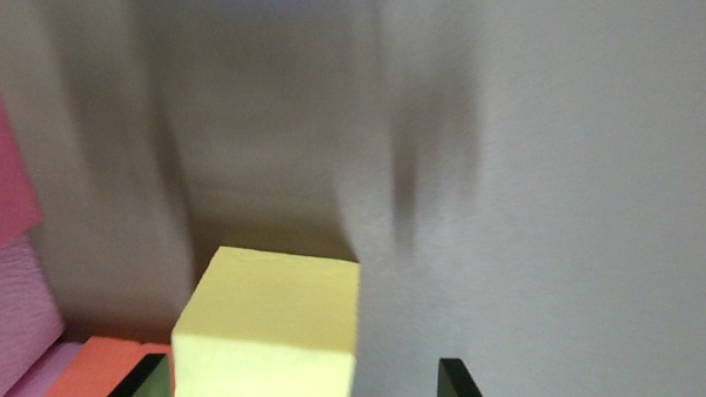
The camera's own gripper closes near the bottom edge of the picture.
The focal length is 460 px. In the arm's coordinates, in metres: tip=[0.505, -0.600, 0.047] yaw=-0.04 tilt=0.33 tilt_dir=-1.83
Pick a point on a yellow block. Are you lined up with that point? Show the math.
Yellow block: pixel (263, 340)
Going straight down, the gripper lands at: (305, 381)
Offset right in the image: about -0.010 m
Offset up in the image: about 0.029 m
Image right, in the arm's axes = (cos(yaw), sin(yaw)) = (cos(-0.04), sin(-0.04)) = (0.999, -0.040)
Image up, in the arm's axes = (-sin(yaw), cos(yaw)) = (0.040, 0.999)
Move = offset right * image right + offset up * image up = -0.010 * (0.999, -0.040) + 0.029 * (0.040, 0.999) = (-0.009, 0.029) m
New position = tip + move = (0.505, -0.600) + (-0.009, 0.029) = (0.496, -0.571) m
Length of the move = sqrt((-0.009)^2 + 0.029^2) = 0.030 m
Lined up (within 0.02 m)? 0.030 >= 0.02, so no
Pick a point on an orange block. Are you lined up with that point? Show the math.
Orange block: pixel (103, 360)
Going straight down, the gripper lands at: (305, 381)
Offset right in the image: about -0.105 m
Offset up in the image: about -0.030 m (measured parallel to the ground, though from here the point appears above the landing spot)
Image right, in the arm's axes = (cos(yaw), sin(yaw)) = (cos(-0.04), sin(-0.04)) = (0.999, -0.040)
Image up, in the arm's axes = (-sin(yaw), cos(yaw)) = (0.040, 0.999)
Move = offset right * image right + offset up * image up = -0.105 * (0.999, -0.040) + (-0.030) * (0.040, 0.999) = (-0.106, -0.026) m
New position = tip + move = (0.505, -0.600) + (-0.106, -0.026) = (0.399, -0.626) m
Length of the move = sqrt((-0.106)^2 + (-0.026)^2) = 0.109 m
Lined up (within 0.02 m)? 0.109 >= 0.02, so no
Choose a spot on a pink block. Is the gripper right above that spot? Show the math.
Pink block: pixel (7, 321)
Going straight down, the gripper lands at: (305, 381)
Offset right in the image: about -0.133 m
Offset up in the image: about 0.003 m
Image right, in the arm's axes = (cos(yaw), sin(yaw)) = (cos(-0.04), sin(-0.04)) = (0.999, -0.040)
Image up, in the arm's axes = (-sin(yaw), cos(yaw)) = (0.040, 0.999)
Move = offset right * image right + offset up * image up = -0.133 * (0.999, -0.040) + 0.003 * (0.040, 0.999) = (-0.133, 0.008) m
New position = tip + move = (0.505, -0.600) + (-0.133, 0.008) = (0.372, -0.592) m
Length of the move = sqrt((-0.133)^2 + 0.008^2) = 0.133 m
Lined up (within 0.02 m)? 0.133 >= 0.02, so no
